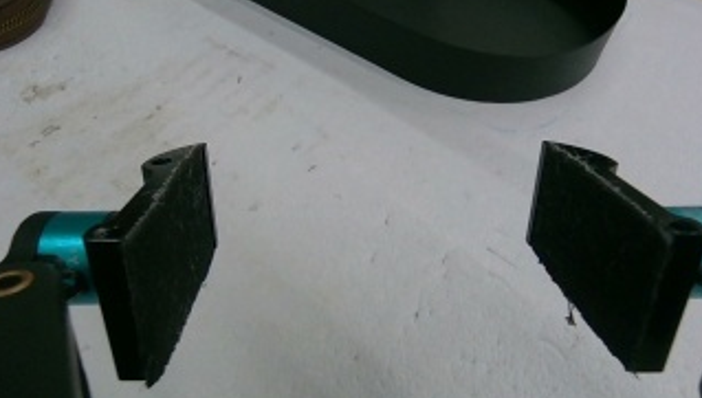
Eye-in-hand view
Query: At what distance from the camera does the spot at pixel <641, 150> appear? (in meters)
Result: 0.24 m.
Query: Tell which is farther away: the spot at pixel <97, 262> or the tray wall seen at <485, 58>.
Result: The tray wall seen at <485, 58>.
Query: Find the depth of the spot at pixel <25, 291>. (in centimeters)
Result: 7 cm.
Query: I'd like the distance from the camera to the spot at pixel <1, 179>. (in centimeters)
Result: 20 cm.
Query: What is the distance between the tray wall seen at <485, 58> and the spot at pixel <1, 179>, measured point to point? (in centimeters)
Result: 23 cm.
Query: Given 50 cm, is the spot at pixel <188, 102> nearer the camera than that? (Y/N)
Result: Y.
